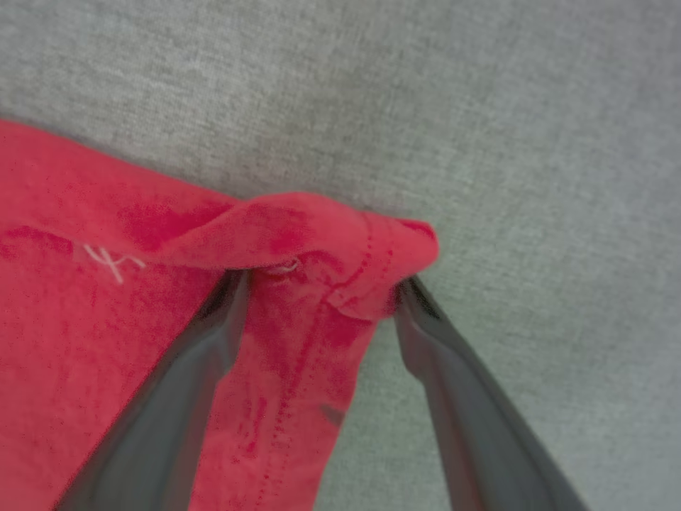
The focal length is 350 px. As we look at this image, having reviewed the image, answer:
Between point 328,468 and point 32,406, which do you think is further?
point 328,468

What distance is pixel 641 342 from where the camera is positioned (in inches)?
4.80

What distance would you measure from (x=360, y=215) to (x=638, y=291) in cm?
9.8

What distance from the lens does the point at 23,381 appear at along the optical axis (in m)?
0.084

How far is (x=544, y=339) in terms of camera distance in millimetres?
113

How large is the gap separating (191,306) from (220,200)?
30 millimetres

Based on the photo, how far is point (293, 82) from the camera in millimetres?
79

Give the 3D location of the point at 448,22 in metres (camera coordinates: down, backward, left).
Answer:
(-0.056, -0.083, -0.026)

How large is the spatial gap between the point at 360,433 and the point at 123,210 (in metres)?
0.093

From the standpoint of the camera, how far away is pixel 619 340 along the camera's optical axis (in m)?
0.120

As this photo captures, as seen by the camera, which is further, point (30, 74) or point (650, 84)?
point (650, 84)

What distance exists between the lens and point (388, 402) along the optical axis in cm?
10.8

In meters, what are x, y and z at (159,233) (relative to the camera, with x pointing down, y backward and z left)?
(-0.005, -0.077, 0.042)

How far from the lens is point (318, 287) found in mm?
90

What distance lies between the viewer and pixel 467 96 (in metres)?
0.088

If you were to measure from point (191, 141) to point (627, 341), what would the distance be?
0.148m

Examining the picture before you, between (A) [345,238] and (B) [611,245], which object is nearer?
(A) [345,238]

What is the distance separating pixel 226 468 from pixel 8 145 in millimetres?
103

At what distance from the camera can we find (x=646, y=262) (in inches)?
4.44

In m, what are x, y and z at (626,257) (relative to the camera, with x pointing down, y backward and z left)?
(0.001, -0.110, -0.087)

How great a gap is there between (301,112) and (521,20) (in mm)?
59
